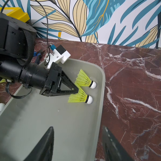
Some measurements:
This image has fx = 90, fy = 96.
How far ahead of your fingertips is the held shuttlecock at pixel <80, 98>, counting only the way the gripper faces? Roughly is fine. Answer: Estimated 7 inches.
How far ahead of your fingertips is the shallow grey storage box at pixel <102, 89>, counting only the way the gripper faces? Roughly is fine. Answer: Estimated 7 inches.
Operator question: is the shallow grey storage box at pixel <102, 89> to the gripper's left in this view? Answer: Nope
